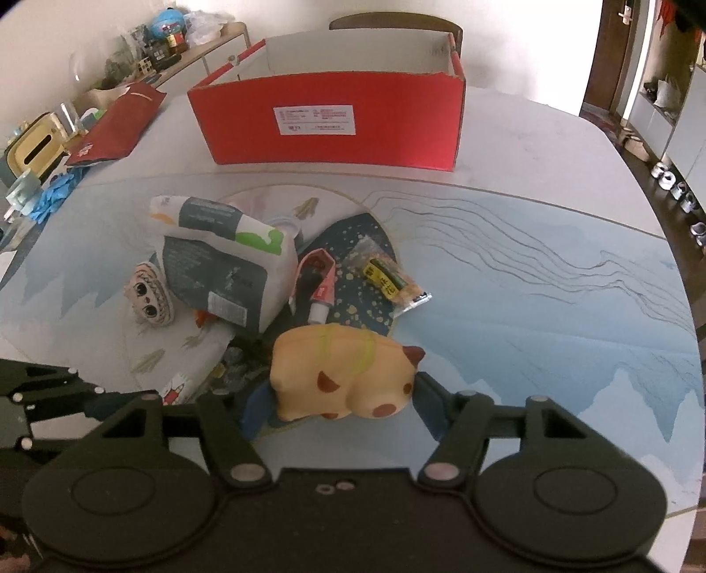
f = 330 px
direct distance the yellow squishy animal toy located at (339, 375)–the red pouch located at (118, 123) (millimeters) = 654
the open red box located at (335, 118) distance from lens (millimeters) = 277
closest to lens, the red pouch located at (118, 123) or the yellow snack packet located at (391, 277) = yellow snack packet
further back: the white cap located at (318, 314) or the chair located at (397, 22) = chair
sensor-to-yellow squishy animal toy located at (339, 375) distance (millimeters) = 131
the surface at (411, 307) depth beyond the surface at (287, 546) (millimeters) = 179
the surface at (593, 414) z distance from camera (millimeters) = 169
